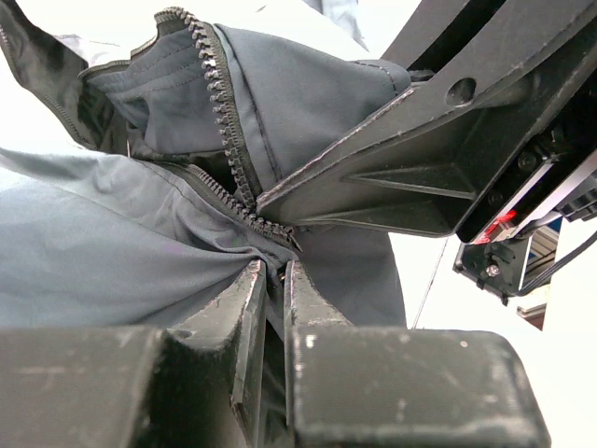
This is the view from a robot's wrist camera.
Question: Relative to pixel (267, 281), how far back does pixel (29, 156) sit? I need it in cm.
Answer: 9.9

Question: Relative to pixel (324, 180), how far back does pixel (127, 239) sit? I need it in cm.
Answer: 5.9

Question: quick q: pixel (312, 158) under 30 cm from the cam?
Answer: Yes

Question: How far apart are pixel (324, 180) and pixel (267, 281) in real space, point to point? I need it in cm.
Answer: 5.1

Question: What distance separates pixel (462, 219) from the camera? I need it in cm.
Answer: 14.1

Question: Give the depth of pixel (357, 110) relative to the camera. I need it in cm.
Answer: 12.3

